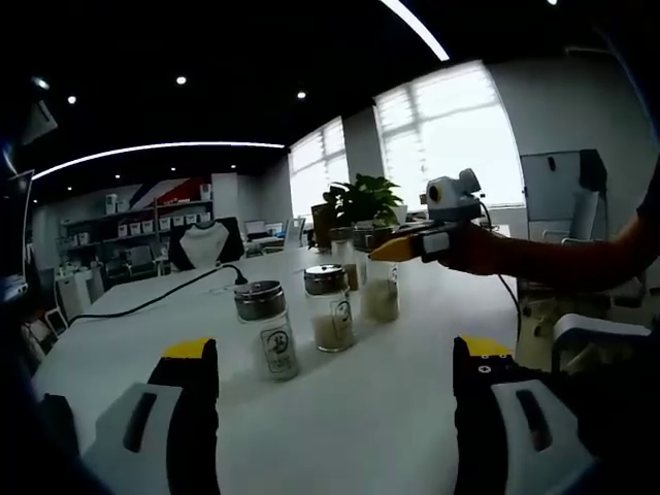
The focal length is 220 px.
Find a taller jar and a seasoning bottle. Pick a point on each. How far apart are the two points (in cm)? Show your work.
Taller jar: at (378, 288), depth ≈ 26.1 cm
Seasoning bottle: at (326, 288), depth ≈ 20.7 cm
Gap in the image plane ≈ 6.3 cm
Depth gap = 26.1 − 20.7 = 5.4 cm
Distance = √(gap in the image plane² + depth gap²) = √(6.3² + 5.4²) = 8.3 cm
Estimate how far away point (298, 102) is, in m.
2.902
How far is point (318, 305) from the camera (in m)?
0.209
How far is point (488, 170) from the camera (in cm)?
172.7
